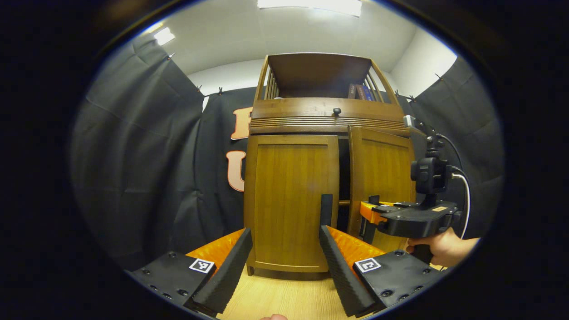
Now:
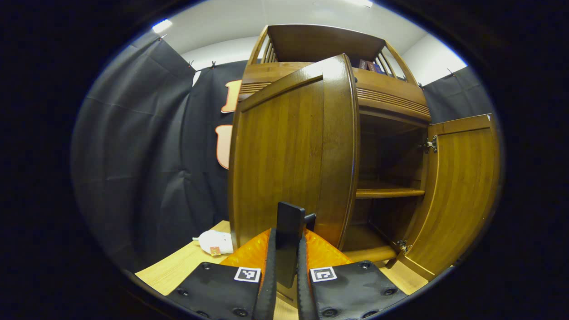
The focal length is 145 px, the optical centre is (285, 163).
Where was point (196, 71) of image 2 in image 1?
[204, 96]
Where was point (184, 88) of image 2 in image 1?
[195, 113]
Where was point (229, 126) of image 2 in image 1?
[240, 153]
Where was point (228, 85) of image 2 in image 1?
[235, 112]
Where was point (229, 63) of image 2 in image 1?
[235, 90]
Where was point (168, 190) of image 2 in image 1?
[181, 207]
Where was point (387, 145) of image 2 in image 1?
hidden
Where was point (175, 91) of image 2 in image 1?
[187, 115]
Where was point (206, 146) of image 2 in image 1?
[217, 170]
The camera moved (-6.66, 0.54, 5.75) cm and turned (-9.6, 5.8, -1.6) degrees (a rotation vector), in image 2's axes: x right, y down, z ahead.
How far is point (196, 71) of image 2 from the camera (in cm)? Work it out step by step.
Match in image 1: (204, 96)
Lens distortion: too large to triangulate
Estimated depth ≈ 87.8 cm
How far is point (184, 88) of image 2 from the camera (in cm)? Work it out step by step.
Match in image 1: (195, 113)
Lens distortion: too large to triangulate
Estimated depth ≈ 80.9 cm
